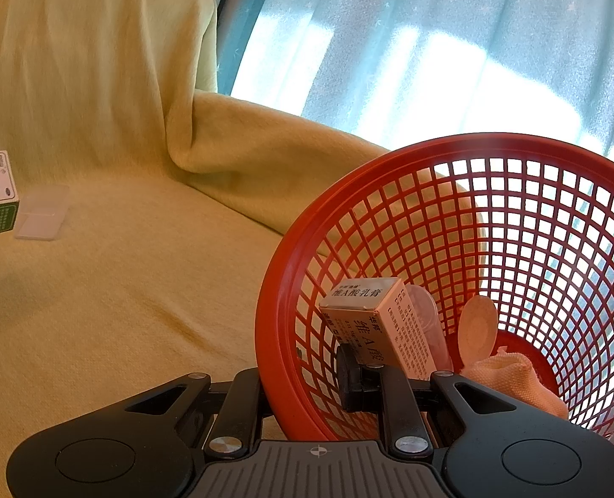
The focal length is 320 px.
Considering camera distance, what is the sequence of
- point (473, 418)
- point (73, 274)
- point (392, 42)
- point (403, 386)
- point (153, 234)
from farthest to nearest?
point (392, 42)
point (153, 234)
point (73, 274)
point (403, 386)
point (473, 418)

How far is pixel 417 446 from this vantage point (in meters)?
0.052

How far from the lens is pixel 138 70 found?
1.185 ft

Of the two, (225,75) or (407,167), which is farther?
(225,75)

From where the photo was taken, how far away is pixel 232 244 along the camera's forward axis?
41.5 cm

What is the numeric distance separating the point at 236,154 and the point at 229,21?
0.344 meters

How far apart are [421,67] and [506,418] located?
0.591 metres

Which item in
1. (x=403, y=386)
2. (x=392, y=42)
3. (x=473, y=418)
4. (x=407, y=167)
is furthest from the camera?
(x=392, y=42)

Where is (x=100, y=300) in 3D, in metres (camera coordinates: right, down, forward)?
(-0.187, 0.042, 0.239)

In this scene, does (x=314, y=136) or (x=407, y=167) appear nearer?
(x=407, y=167)

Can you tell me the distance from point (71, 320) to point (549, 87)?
0.762 m

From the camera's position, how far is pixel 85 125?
362mm

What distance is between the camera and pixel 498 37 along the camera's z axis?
405mm

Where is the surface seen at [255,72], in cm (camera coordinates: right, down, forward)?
(-11.0, -36.8, 57.5)

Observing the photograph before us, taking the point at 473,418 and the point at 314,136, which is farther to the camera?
the point at 314,136

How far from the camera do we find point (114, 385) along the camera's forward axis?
17.7 centimetres

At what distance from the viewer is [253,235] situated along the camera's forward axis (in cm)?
46.1

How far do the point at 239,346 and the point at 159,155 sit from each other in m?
0.367

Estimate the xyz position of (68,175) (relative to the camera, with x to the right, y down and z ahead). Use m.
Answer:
(-0.372, -0.123, 0.380)

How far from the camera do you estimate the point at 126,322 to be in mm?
232

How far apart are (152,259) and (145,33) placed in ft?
1.085

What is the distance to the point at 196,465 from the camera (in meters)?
0.047

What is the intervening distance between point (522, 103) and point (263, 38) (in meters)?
0.515
